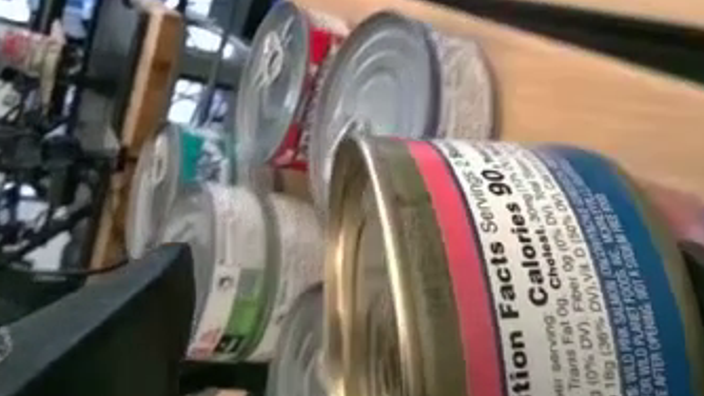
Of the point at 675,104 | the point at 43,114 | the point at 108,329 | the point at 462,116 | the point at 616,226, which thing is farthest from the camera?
the point at 43,114

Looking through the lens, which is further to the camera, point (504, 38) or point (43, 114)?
point (43, 114)

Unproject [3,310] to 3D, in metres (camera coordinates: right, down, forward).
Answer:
(-0.288, 0.093, 0.583)

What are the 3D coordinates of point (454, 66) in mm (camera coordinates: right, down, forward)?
(36, -46, 238)

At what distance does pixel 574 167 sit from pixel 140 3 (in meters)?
1.767

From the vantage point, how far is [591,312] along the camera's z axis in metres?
0.092

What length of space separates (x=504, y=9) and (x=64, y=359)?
45.5cm

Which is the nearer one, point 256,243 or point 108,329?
point 108,329

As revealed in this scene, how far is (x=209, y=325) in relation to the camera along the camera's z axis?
0.997ft

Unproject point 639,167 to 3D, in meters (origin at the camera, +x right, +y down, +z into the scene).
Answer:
(0.080, -0.009, 0.187)

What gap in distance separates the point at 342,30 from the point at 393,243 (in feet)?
0.829

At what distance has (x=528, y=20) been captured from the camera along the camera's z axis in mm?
459

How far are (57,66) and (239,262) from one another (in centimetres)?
183.9

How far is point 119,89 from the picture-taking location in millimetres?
1758

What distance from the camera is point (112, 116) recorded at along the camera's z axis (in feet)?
5.780

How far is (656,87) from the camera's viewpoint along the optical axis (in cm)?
18.6

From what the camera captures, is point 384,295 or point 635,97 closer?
point 384,295

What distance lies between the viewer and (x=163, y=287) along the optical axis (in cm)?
9.3

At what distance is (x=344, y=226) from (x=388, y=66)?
0.136m

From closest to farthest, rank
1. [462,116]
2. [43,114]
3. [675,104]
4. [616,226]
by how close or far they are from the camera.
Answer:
[616,226] < [675,104] < [462,116] < [43,114]

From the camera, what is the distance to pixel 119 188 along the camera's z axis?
1607 mm

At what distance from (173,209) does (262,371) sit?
32.9 centimetres

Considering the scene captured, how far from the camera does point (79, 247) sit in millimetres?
1773
